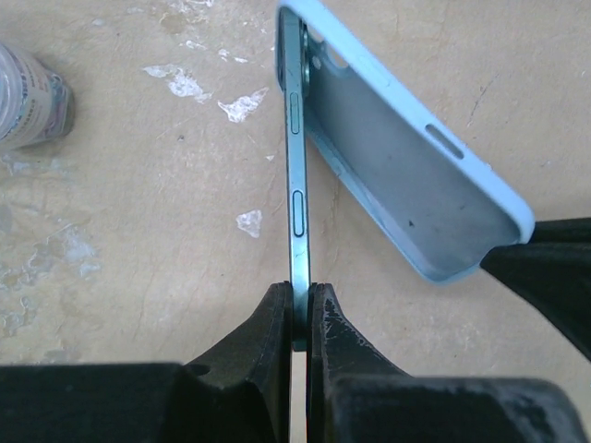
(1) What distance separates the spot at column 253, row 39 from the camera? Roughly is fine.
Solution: Close to 238 millimetres.
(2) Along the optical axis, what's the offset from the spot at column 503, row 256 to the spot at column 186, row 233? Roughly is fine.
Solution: I'd say 103 millimetres.
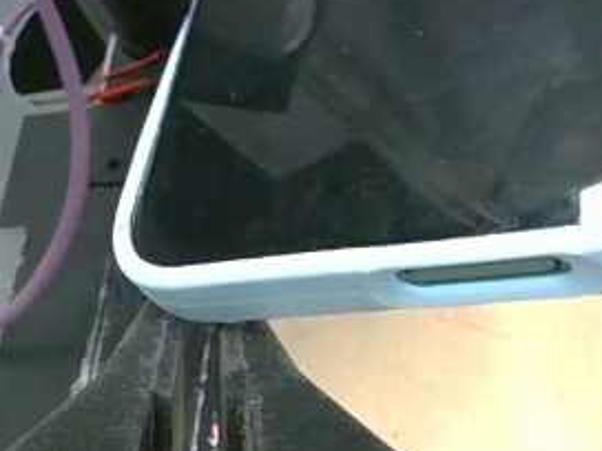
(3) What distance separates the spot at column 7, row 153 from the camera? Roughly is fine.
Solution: Close to 475 millimetres.
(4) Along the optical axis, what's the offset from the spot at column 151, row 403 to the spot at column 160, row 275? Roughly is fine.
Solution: I'd say 34 millimetres.
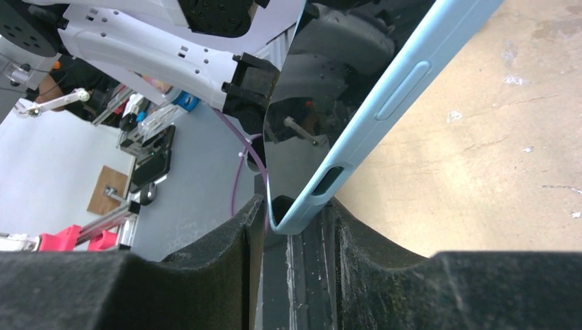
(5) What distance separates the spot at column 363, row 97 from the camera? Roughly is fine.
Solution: Close to 79 millimetres.
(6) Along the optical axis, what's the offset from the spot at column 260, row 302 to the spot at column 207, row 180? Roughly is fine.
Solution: I'd say 199 millimetres.
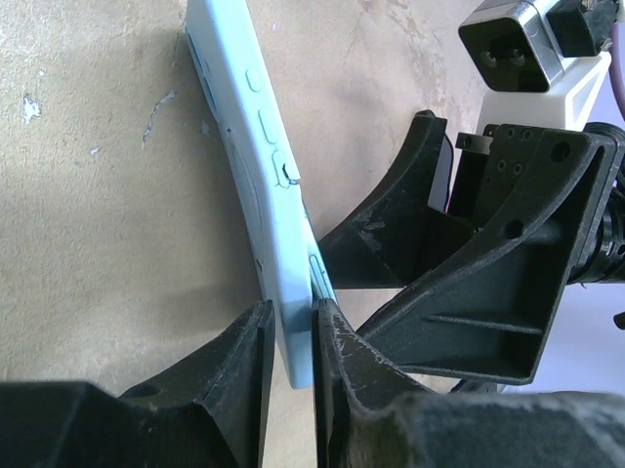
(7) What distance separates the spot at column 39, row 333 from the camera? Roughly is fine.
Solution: Close to 137 millimetres.
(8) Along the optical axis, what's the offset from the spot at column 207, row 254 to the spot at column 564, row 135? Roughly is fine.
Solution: I'd say -40 millimetres.
